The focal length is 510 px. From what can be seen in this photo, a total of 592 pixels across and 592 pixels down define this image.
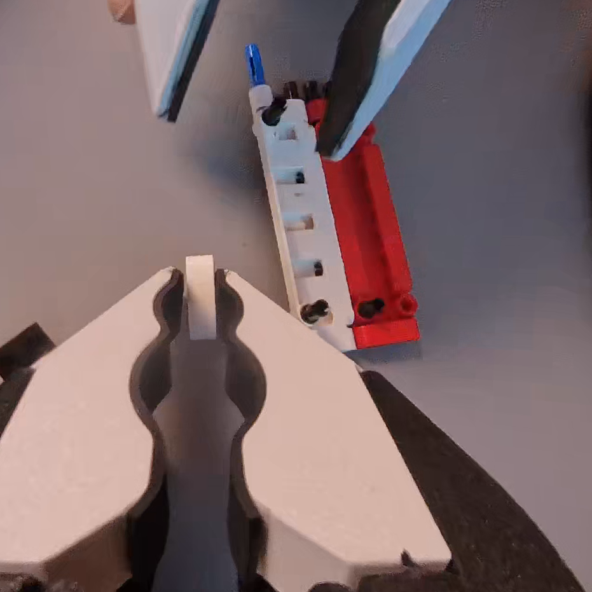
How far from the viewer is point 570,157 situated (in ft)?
0.828

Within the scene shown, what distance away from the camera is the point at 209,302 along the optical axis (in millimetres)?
146

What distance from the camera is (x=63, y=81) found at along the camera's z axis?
155 millimetres

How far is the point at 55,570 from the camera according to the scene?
0.057m

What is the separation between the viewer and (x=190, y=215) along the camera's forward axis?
0.164 metres

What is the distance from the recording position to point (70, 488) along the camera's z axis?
67 mm

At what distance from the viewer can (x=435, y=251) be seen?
206 mm

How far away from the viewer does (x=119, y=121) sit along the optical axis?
0.160 metres

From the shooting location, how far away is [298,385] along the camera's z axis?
0.307 ft
